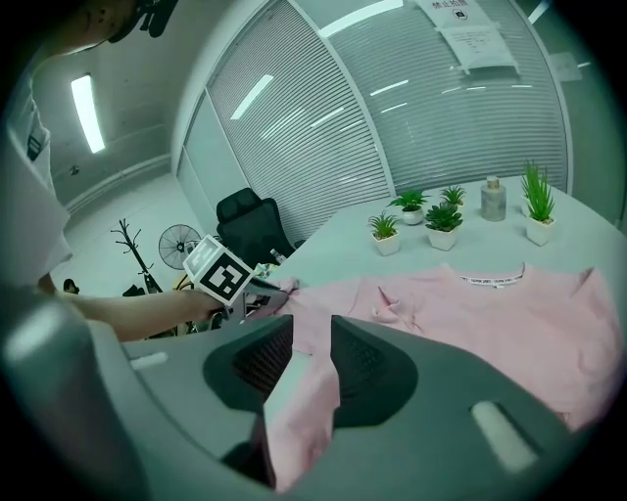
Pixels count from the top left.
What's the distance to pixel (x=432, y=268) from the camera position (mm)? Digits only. 221
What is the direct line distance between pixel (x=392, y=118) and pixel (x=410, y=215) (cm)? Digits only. 55.7
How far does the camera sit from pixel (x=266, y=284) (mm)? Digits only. 302
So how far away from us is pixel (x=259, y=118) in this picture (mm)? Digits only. 838
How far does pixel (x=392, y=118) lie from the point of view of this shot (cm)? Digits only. 52.8
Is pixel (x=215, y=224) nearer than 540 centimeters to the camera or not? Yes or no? Yes.
